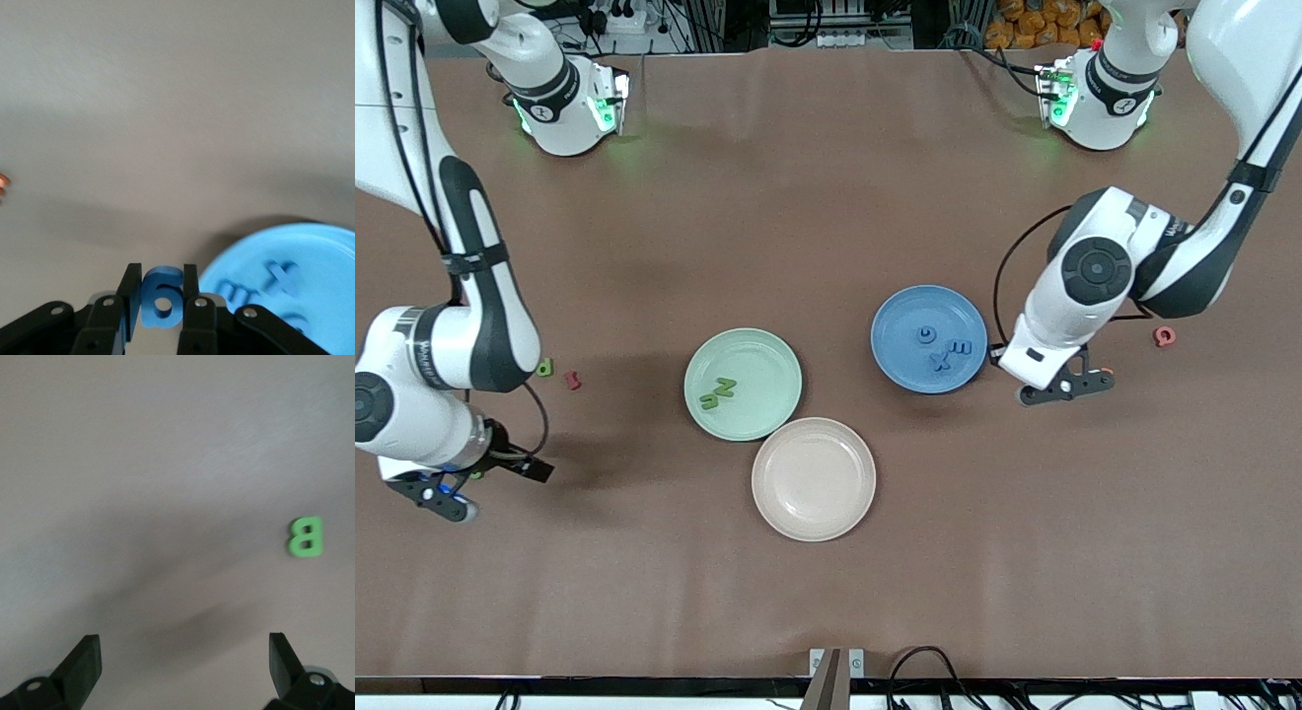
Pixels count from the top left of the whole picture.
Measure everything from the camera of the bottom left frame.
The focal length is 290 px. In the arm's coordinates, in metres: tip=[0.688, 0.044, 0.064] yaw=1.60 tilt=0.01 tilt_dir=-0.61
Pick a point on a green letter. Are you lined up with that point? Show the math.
Green letter: pixel (306, 537)
Spot straight below the gripper: (190, 597)
Error right in the picture: about 0.090 m
Error up in the picture: about 0.048 m
Picture right, in the arm's axes = (cos(yaw), sin(yaw)) = (cos(1.60), sin(1.60)) = (-0.029, 1.000)
Picture up, in the arm's axes = (-sin(yaw), cos(yaw)) = (-1.000, -0.029)
Move = error right * picture right + error up * picture up = 0.090 * (-0.029, 1.000) + 0.048 * (-1.000, -0.029) = (-0.051, 0.089) m
New position = tip + move = (0.688, 0.044) + (-0.051, 0.089) = (0.637, 0.133) m
Length of the move = sqrt((-0.051)^2 + 0.089^2) = 0.103 m
Lined up (within 0.02 m)? 0.103 >= 0.02, so no
